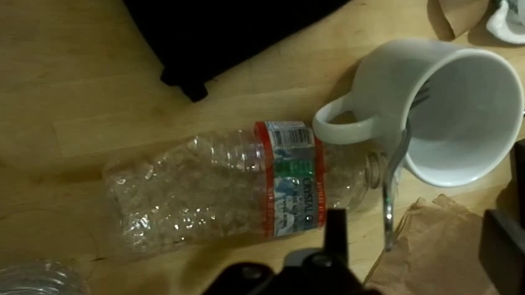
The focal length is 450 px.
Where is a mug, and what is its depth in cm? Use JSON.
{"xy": [444, 84], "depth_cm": 31.9}
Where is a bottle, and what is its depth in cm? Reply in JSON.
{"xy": [243, 181], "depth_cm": 29.2}
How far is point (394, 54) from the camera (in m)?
0.282
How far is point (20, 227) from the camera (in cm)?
29.3
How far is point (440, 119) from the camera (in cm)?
32.8
